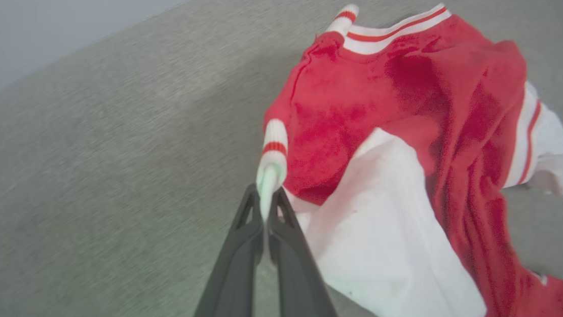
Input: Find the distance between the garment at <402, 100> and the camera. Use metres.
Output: around 0.215 metres
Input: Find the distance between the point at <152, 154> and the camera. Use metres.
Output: around 0.166 metres
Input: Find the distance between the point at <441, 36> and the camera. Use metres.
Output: around 0.239 metres
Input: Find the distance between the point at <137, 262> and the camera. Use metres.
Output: around 0.147 metres
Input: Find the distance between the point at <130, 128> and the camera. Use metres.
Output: around 0.169 metres
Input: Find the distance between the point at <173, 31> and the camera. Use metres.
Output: around 0.201 metres
